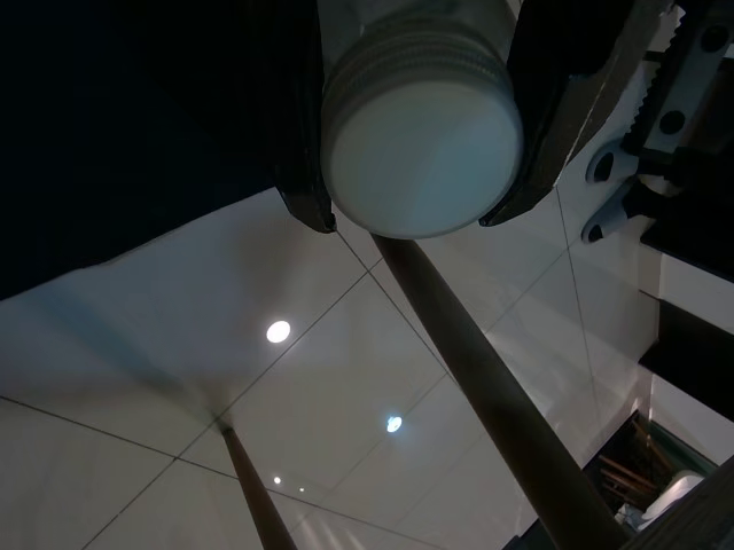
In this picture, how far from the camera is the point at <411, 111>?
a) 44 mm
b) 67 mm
b)

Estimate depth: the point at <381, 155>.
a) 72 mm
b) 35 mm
a)

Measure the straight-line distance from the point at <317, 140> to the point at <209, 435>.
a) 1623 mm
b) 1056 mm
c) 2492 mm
b)

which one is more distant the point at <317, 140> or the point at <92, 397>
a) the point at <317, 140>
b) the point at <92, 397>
b)

